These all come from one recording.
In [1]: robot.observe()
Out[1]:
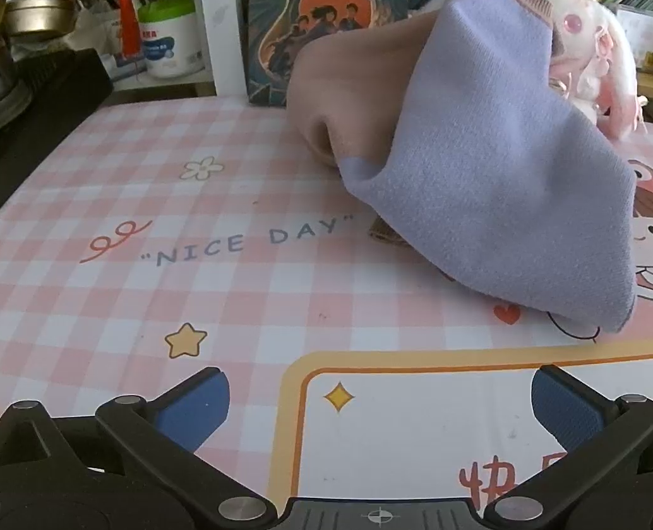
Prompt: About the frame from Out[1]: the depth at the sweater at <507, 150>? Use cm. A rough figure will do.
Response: 25 centimeters

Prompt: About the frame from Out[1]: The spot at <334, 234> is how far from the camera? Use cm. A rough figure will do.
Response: 32 centimeters

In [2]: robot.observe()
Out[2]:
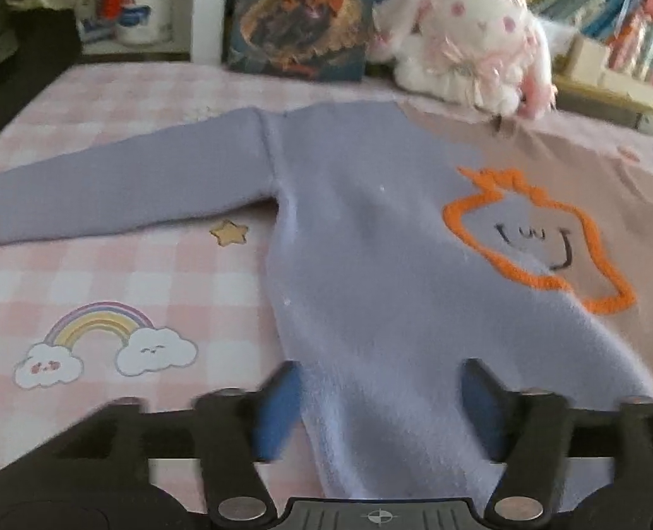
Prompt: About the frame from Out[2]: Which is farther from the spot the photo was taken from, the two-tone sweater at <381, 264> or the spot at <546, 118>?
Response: The spot at <546, 118>

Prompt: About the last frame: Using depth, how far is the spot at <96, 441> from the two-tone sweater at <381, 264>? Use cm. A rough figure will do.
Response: 22 centimeters

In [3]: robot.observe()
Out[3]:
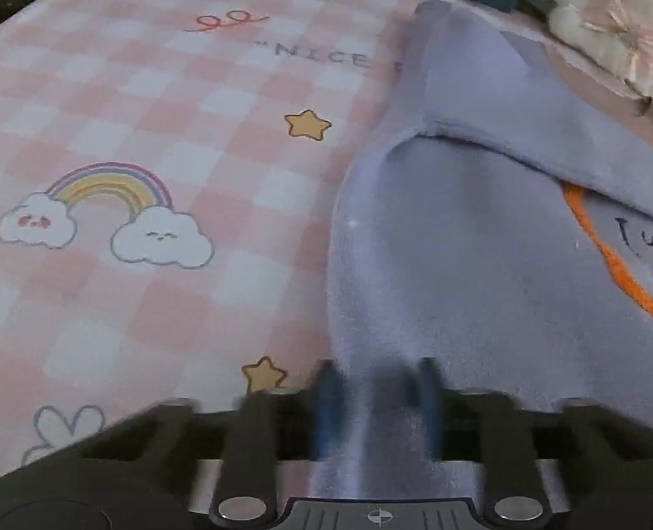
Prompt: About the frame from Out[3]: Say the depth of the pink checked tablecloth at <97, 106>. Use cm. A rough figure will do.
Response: 23 centimeters

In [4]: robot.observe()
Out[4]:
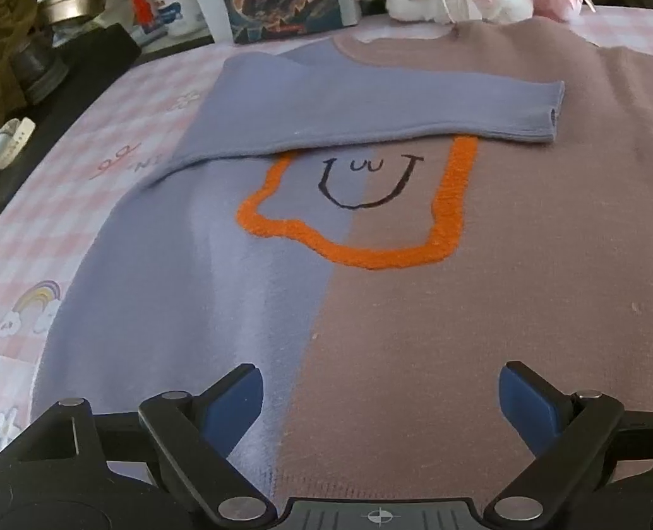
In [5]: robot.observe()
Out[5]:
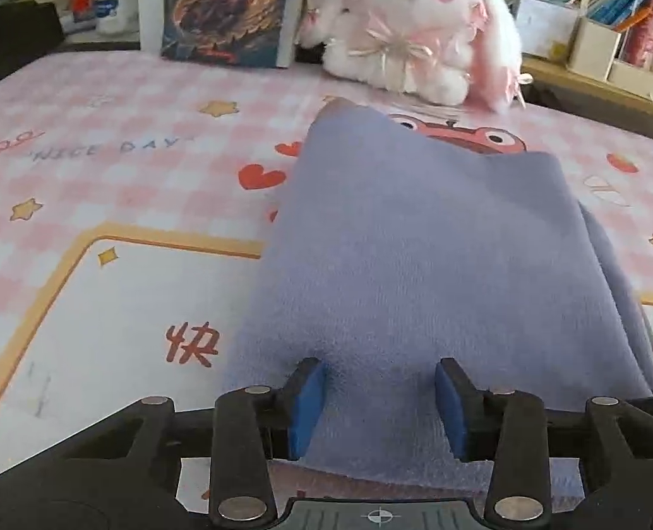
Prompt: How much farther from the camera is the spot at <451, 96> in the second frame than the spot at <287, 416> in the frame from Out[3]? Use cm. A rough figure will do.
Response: 42 centimeters

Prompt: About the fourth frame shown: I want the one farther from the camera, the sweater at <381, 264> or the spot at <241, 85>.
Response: The spot at <241, 85>

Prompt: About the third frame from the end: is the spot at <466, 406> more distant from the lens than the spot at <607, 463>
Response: Yes

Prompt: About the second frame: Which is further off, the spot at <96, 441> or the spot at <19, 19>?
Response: The spot at <19, 19>

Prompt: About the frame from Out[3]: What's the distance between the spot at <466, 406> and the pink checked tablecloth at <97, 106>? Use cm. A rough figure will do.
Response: 24 centimeters

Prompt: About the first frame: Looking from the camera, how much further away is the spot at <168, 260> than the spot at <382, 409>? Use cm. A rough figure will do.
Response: 9 centimeters

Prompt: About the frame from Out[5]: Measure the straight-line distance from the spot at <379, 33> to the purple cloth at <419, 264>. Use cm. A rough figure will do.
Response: 33 centimeters

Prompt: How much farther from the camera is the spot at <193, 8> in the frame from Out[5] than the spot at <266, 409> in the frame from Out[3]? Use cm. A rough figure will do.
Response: 38 centimeters

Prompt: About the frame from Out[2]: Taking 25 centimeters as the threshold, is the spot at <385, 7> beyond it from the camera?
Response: Yes

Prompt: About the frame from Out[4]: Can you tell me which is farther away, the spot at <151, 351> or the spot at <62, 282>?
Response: The spot at <62, 282>

